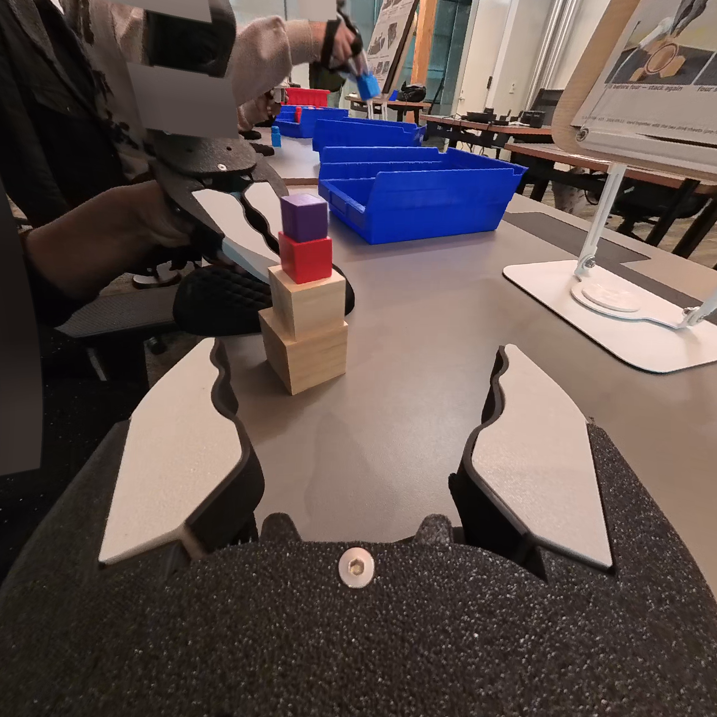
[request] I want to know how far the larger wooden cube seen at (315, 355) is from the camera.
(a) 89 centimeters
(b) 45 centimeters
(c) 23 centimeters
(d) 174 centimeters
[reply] (c)
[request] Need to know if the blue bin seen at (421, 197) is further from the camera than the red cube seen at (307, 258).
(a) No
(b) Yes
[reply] (b)
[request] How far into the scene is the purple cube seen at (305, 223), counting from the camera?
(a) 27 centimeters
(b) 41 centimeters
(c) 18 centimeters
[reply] (c)
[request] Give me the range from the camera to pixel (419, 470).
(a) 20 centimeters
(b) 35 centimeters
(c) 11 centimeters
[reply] (a)
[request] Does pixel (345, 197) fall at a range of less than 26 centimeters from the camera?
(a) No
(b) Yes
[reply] (a)
